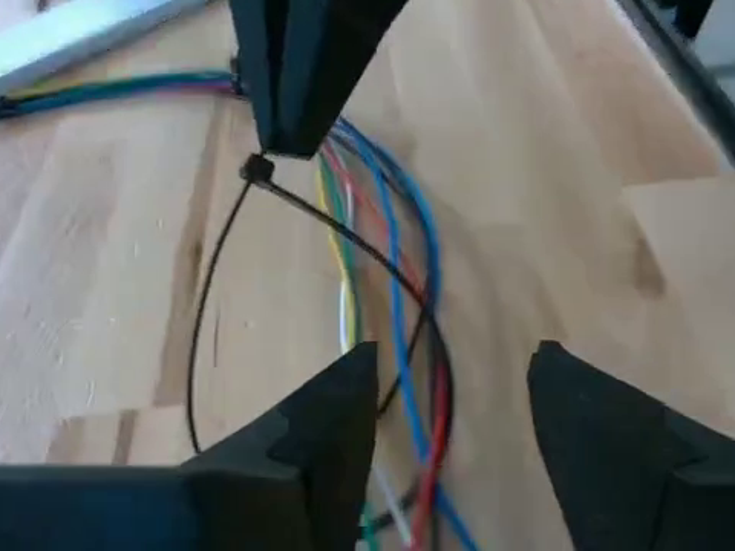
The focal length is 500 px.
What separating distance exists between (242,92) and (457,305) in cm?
17.2

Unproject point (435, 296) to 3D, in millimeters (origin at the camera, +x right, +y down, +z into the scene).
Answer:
(26, 8, 184)

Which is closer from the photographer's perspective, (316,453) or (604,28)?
(316,453)

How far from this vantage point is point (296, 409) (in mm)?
73

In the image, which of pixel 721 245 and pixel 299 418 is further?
pixel 721 245

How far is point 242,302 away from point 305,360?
37 mm

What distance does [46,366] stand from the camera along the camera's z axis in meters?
0.19

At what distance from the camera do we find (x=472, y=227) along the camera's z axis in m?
0.20

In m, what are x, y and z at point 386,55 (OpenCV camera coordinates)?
(0.011, -0.123, 0.278)

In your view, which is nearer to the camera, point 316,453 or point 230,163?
point 316,453

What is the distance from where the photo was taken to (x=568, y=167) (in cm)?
21.4

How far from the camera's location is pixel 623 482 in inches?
2.55

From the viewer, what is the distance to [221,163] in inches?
9.49

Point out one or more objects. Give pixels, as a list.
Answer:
- cables (398,319)

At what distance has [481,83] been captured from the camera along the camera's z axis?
25.5 cm

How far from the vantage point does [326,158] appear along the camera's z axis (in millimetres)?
234

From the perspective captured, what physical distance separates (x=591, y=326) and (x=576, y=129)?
0.349 ft
